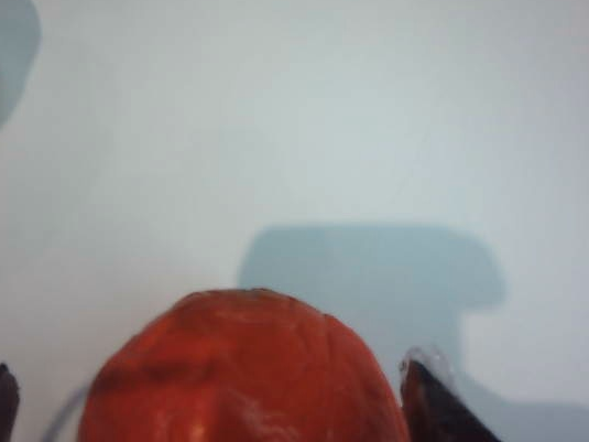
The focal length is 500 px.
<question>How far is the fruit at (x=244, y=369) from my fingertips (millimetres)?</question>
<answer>6 mm</answer>
